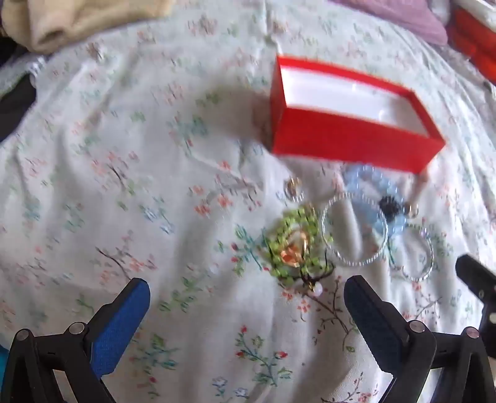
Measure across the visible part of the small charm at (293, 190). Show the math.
Real size ≈ 2.2 cm
Edges: (290, 178), (296, 202)
Apparent size = sqrt((296 - 290)^2 + (202 - 178)^2) = 25 px
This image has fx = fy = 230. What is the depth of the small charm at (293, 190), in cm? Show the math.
Distance = focal length * real size / apparent size = 230 * 2.2 / 25 = 20.2 cm
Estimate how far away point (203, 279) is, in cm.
15.4
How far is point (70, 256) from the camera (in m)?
0.153
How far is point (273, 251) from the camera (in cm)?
16.8
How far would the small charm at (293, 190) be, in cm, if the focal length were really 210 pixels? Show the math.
Distance = focal length * real size / apparent size = 210 * 2.2 / 25 = 18.5 cm
